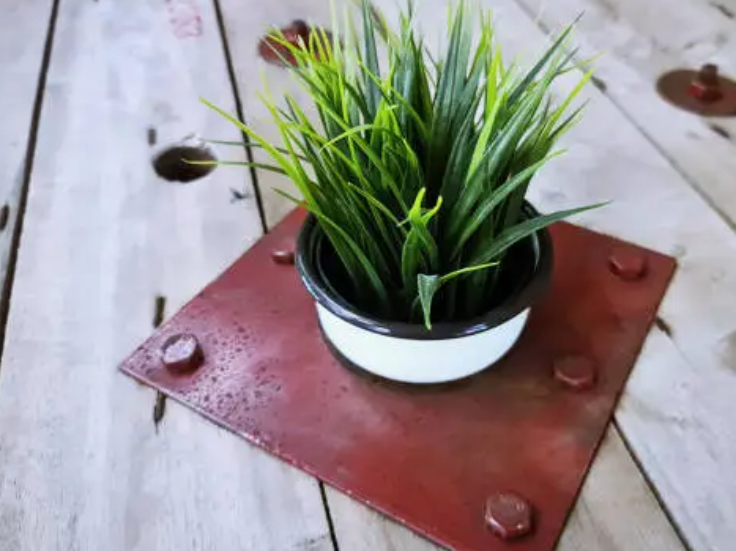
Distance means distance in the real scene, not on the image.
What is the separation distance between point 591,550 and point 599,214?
31cm

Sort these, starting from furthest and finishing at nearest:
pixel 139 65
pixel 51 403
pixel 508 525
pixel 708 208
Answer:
pixel 139 65, pixel 708 208, pixel 51 403, pixel 508 525

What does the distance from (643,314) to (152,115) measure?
497mm

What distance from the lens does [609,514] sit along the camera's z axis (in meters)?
0.48

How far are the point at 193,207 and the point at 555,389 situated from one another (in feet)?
1.12

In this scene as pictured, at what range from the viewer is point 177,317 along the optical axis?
1.99ft

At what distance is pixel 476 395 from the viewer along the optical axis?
0.54 m

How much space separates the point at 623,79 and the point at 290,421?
523mm

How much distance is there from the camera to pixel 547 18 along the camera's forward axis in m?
0.94

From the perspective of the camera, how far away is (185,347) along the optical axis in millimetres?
575

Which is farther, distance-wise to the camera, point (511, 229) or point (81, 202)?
point (81, 202)

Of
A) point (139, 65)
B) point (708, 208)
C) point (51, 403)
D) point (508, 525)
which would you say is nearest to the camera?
point (508, 525)

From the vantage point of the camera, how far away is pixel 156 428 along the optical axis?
0.53m

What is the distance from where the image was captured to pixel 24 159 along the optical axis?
764mm

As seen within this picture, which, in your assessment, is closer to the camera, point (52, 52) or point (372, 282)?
point (372, 282)

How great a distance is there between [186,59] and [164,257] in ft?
1.06

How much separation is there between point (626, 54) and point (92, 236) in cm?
57

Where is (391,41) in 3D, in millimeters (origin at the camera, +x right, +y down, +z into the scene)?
(15, -146, 520)

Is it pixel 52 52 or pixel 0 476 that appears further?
pixel 52 52

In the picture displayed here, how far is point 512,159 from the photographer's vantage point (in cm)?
51

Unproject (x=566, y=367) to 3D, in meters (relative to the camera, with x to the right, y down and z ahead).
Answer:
(0.13, 0.06, 0.55)

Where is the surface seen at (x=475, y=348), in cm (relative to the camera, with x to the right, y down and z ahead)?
(7, 4, 52)

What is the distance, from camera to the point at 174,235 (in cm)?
68
